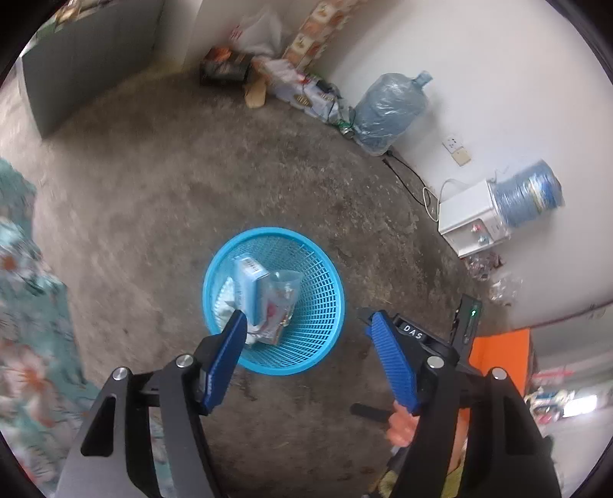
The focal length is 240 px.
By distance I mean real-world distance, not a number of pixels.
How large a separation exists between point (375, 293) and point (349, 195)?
40.1 cm

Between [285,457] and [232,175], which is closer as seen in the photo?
[285,457]

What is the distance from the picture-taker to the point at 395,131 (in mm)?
967

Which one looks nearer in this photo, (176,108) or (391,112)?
(176,108)

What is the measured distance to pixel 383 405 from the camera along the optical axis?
27.43 inches

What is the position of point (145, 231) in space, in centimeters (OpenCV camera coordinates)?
(-43.4, -6.9, 52.4)

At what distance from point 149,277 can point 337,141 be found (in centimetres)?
94.9

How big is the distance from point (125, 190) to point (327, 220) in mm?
677

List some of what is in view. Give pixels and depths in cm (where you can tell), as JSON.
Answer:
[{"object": "blue mesh basket", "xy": [322, 307]}, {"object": "concrete floor", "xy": [161, 184], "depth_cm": 57.8}]

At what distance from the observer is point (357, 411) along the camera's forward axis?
0.646m

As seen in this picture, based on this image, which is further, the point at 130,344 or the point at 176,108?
the point at 176,108

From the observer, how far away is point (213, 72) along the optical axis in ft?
2.247

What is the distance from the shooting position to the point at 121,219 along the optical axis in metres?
0.495

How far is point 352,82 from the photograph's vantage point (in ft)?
3.369

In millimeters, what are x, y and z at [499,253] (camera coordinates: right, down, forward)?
(1304, -26, 1214)

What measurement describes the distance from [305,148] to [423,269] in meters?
0.764

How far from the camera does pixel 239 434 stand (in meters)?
0.475

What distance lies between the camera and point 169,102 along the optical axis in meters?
0.652
